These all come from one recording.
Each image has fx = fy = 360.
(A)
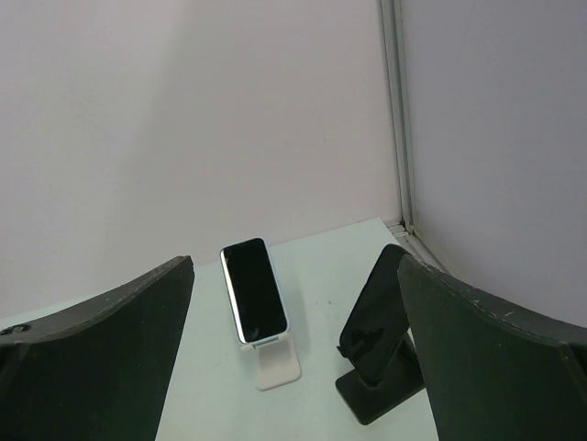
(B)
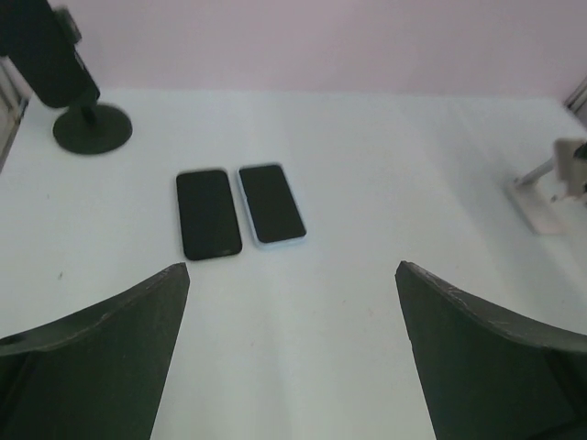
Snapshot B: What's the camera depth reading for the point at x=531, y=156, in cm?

69.5 cm

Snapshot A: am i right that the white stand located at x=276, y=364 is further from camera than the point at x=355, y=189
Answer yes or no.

No

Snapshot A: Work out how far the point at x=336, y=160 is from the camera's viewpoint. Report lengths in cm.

75.5 cm

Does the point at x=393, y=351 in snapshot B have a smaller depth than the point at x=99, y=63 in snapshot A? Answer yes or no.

Yes

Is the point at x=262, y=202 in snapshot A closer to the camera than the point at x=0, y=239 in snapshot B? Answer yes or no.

No

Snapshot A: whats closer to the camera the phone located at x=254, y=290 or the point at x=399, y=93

The phone located at x=254, y=290

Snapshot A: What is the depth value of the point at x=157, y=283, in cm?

11.4 cm

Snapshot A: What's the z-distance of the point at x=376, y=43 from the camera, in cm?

65.6 cm

